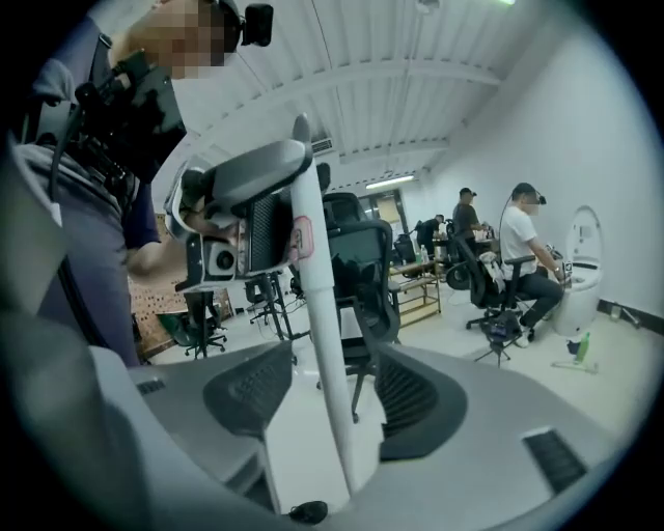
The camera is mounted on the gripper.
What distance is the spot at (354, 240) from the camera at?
Roughly 0.67 metres from the viewpoint.
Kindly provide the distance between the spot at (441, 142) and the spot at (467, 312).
I'd say 3.29 metres.
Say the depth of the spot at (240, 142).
That's 1.82 metres.
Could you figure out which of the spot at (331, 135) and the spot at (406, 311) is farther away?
The spot at (331, 135), by depth.
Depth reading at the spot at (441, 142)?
Depth: 2.35 metres.
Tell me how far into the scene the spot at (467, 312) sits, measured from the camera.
1.50 metres or so.
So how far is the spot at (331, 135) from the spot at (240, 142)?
Looks like 1.45 metres.
